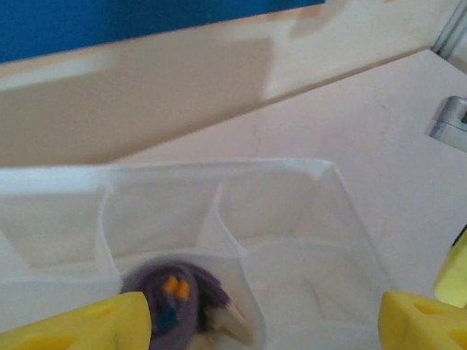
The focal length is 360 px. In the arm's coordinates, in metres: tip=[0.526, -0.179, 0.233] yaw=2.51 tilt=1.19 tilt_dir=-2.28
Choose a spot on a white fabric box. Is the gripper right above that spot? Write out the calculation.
White fabric box: at (239, 165)
Going straight down, the gripper lands: below the image
Offset right in the image ≈ 0.003 m
Offset up in the image ≈ 0.152 m
Image right, in the arm's axes = (cos(yaw), sin(yaw)) = (cos(2.51), sin(2.51)) = (-0.807, 0.590)
Image up, in the arm's axes = (-sin(yaw), cos(yaw)) = (-0.590, -0.807)
Move = offset right * image right + offset up * image up = 0.003 * (-0.807, 0.590) + 0.152 * (-0.590, -0.807) = (-0.092, -0.121) m
New position = tip + move = (0.526, -0.179) + (-0.092, -0.121) = (0.434, -0.300) m
Length of the move = sqrt((-0.092)^2 + (-0.121)^2) = 0.152 m
Lined up (within 0.02 m)? 0.152 >= 0.02, so no
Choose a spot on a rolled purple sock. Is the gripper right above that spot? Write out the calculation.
Rolled purple sock: at (175, 311)
Going straight down, the gripper lands: below the image
Offset right in the image ≈ -0.029 m
Offset up in the image ≈ 0.041 m
Image right, in the arm's axes = (cos(yaw), sin(yaw)) = (cos(2.51), sin(2.51)) = (-0.807, 0.590)
Image up, in the arm's axes = (-sin(yaw), cos(yaw)) = (-0.590, -0.807)
Move = offset right * image right + offset up * image up = -0.029 * (-0.807, 0.590) + 0.041 * (-0.590, -0.807) = (-0.001, -0.050) m
New position = tip + move = (0.526, -0.179) + (-0.001, -0.050) = (0.525, -0.229) m
Length of the move = sqrt((-0.001)^2 + (-0.050)^2) = 0.050 m
Lined up (within 0.02 m)? 0.050 >= 0.02, so no
